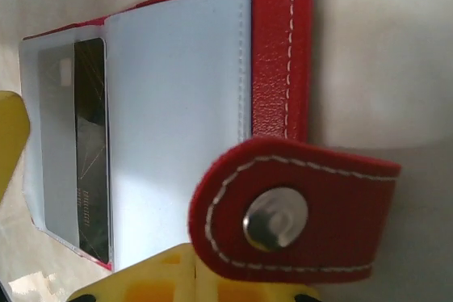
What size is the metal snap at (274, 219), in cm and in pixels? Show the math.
Real size: about 1.1 cm
Opposite edges: (254, 245), (297, 192)
Size in pixels = sqrt((297 - 254)^2 + (245 - 192)^2) = 68 px
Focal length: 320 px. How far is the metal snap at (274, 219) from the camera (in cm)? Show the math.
Distance = focal length * real size / size in pixels = 320 * 1.1 / 68 = 5.2 cm
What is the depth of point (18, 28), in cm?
19.0
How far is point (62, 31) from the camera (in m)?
0.131
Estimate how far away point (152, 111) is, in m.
0.097
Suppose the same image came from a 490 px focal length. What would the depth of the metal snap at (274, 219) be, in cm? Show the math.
Distance = focal length * real size / size in pixels = 490 * 1.1 / 68 = 7.9 cm
